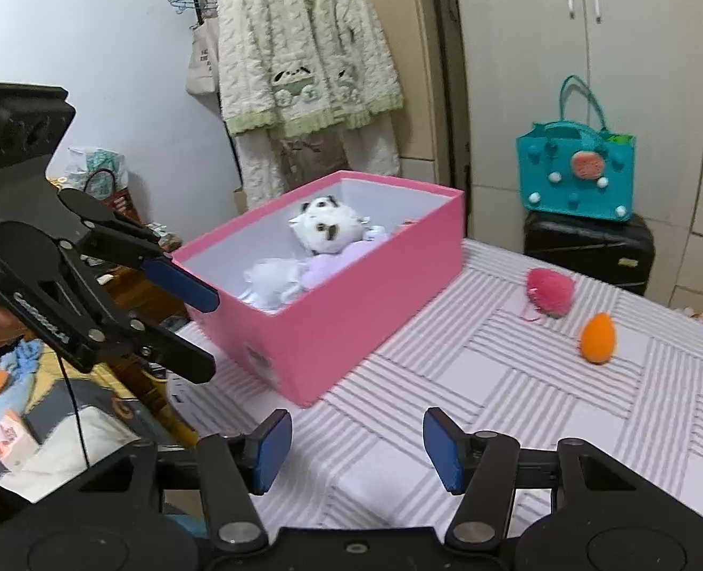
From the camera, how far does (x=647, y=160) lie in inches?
32.08

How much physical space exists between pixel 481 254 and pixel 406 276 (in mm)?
185

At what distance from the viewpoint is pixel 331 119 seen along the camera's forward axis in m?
1.060

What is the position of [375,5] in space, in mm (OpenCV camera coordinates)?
(75, -936, 1075)

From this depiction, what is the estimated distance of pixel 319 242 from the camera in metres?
0.461

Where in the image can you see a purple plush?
(333, 266)

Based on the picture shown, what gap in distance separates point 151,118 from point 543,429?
1.550 metres

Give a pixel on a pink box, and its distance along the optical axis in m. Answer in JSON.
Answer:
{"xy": [363, 301], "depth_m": 0.358}

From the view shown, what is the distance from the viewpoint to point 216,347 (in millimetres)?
433

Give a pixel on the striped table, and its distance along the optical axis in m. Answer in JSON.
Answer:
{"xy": [469, 386], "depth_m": 0.342}

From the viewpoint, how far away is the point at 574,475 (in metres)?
0.065

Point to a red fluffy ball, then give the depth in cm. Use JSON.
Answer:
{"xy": [549, 293], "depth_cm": 39.5}

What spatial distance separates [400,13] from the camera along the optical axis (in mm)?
1064

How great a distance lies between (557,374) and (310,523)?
0.263 meters

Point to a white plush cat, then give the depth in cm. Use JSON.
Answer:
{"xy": [328, 224], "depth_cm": 45.6}

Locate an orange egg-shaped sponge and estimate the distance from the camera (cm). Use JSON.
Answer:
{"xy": [598, 339], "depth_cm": 32.4}

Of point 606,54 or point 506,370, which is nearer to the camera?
point 506,370

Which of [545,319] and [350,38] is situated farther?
[350,38]

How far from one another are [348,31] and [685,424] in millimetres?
1235

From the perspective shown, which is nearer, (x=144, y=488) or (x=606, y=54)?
(x=144, y=488)

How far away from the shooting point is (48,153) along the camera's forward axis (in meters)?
0.176

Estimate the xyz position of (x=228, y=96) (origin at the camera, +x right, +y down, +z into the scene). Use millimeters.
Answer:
(-312, -490, 900)

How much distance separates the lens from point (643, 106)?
74.9 centimetres
